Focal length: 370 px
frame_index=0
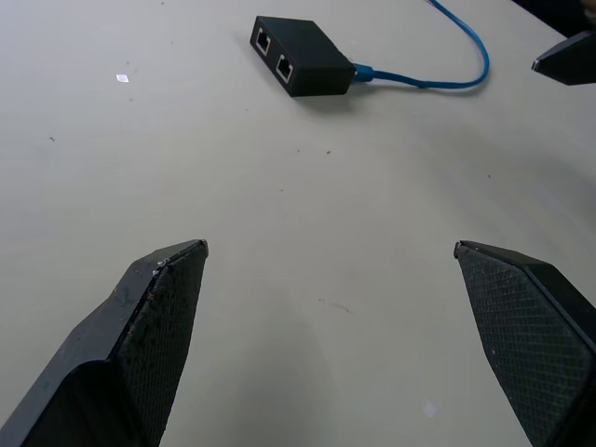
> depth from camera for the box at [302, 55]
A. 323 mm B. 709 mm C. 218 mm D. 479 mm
C
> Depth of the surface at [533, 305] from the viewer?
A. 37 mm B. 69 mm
B
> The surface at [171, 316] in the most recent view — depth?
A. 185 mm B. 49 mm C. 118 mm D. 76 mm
D
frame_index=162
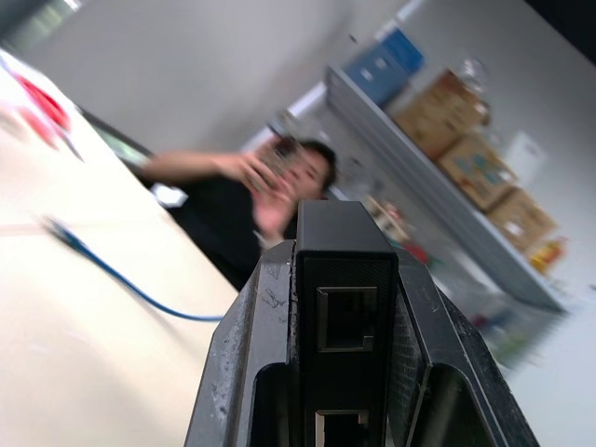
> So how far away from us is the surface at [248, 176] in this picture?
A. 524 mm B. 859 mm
B
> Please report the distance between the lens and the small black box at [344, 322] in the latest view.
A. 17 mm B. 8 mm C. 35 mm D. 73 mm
D
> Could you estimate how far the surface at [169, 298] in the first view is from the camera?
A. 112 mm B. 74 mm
B
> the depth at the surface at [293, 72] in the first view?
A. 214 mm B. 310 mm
A
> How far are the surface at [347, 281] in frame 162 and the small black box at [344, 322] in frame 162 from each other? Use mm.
8 mm
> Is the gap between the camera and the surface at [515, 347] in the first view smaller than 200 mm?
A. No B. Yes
B
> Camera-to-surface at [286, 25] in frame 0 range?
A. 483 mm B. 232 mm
B
